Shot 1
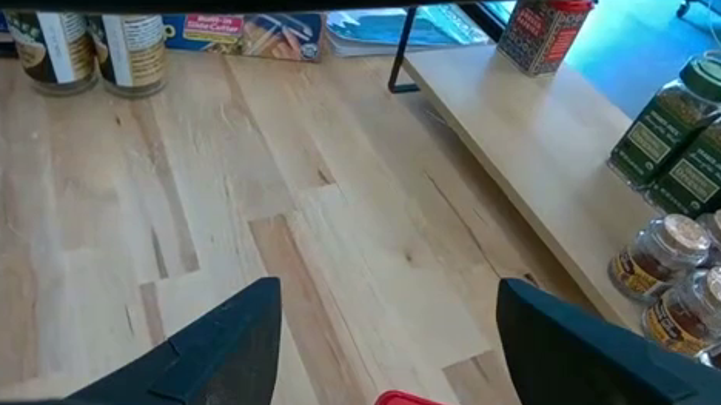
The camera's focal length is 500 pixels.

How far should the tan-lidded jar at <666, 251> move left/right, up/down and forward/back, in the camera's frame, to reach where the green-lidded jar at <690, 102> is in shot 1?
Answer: 5.8 cm to the right, 11.0 cm up, 5.9 cm forward
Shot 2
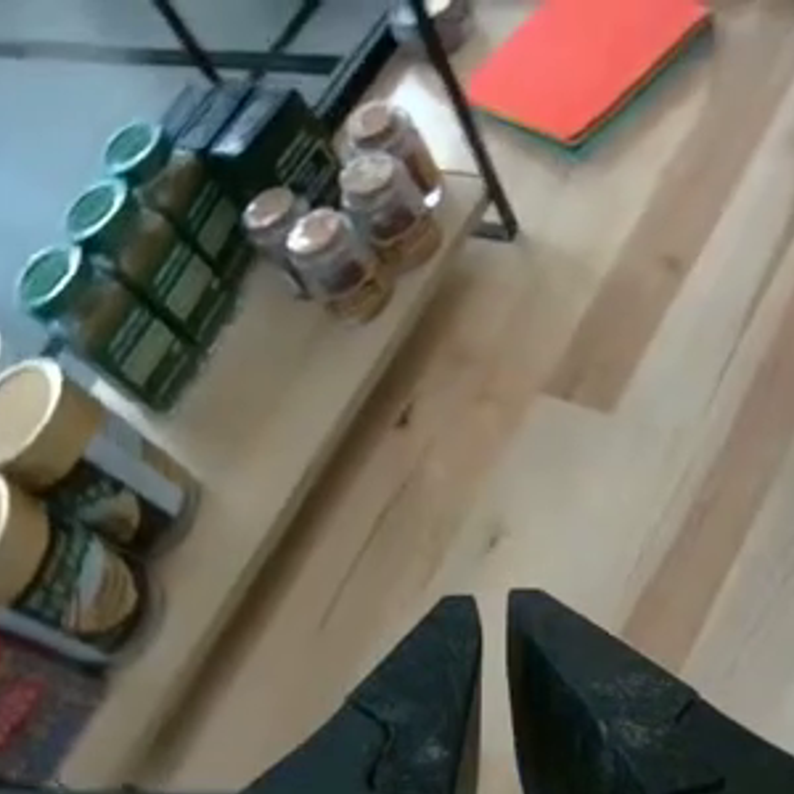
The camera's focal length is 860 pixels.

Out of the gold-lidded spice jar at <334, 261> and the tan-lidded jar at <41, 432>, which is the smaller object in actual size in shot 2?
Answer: the gold-lidded spice jar
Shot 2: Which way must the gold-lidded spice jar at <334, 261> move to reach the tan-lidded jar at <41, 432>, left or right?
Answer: left
